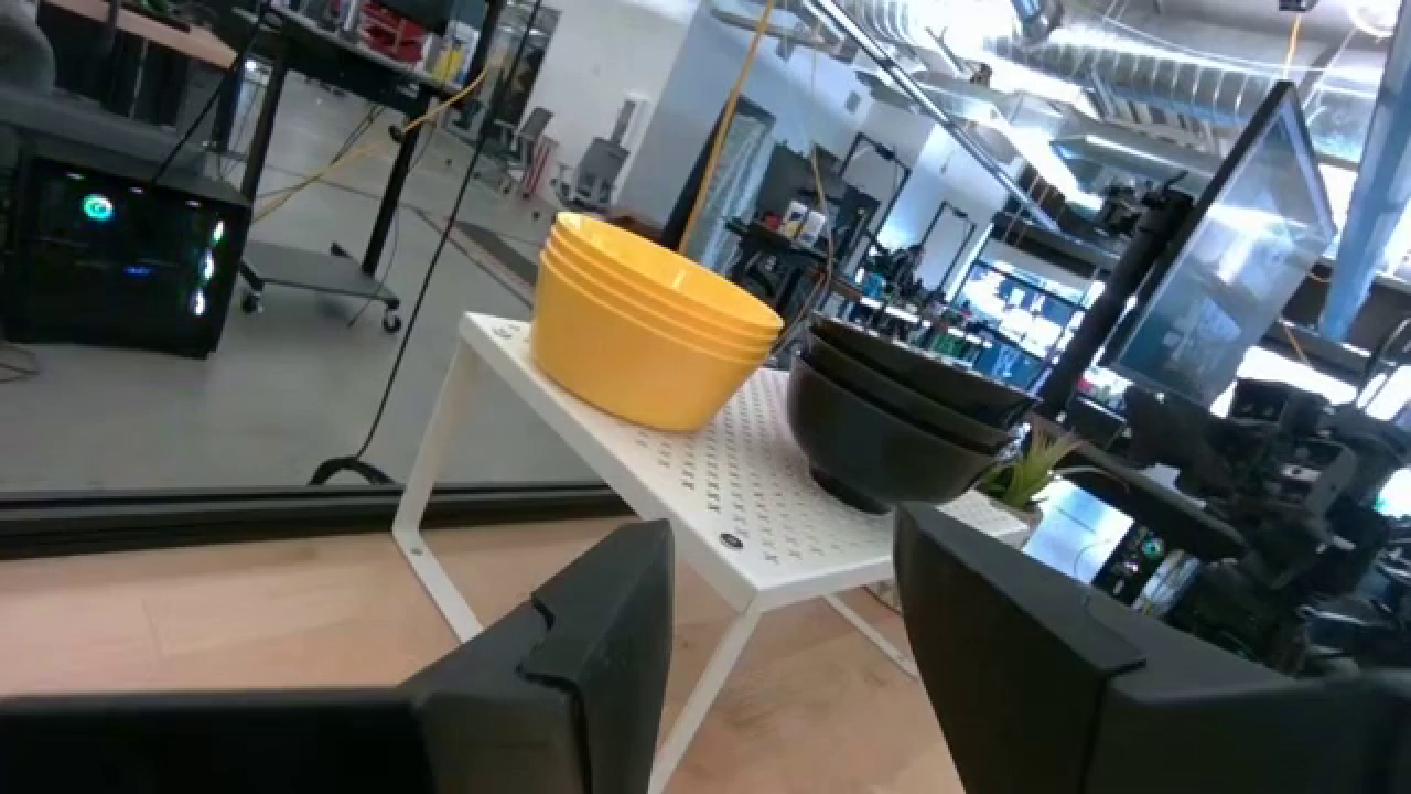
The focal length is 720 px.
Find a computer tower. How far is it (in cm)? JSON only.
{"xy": [124, 245], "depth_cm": 194.4}
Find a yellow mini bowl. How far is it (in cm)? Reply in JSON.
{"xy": [569, 250], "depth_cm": 30.5}
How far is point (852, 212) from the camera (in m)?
4.141
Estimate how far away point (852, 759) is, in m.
0.408
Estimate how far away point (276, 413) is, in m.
2.046
